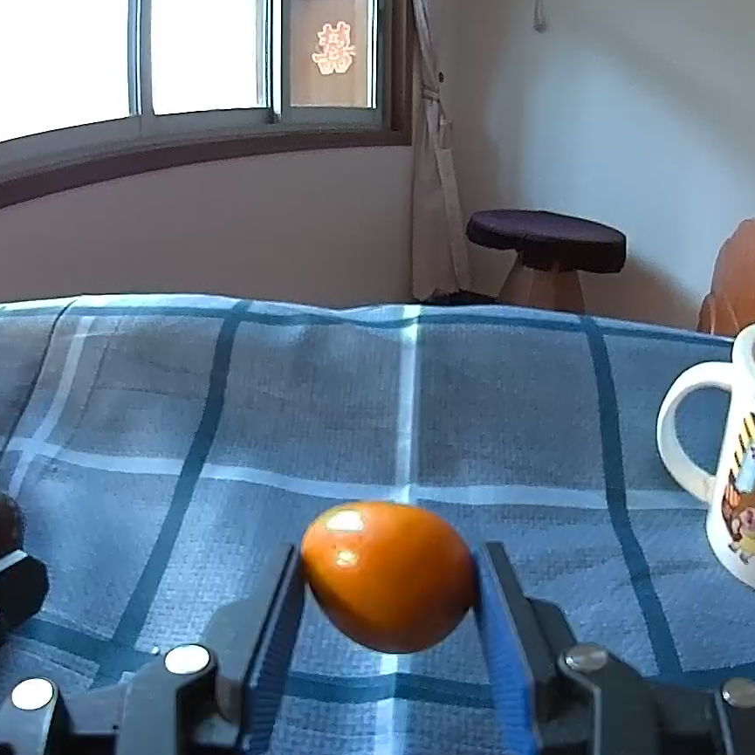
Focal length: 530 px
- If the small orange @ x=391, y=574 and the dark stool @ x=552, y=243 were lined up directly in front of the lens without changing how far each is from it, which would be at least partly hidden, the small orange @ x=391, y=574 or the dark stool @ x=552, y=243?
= the dark stool
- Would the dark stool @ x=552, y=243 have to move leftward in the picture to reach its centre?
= yes
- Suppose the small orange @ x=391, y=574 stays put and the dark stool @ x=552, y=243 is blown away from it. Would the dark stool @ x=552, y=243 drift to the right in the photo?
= yes
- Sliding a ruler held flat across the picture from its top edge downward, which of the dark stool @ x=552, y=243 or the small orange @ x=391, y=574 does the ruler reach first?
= the dark stool
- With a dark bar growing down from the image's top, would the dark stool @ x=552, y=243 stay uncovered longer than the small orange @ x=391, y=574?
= no
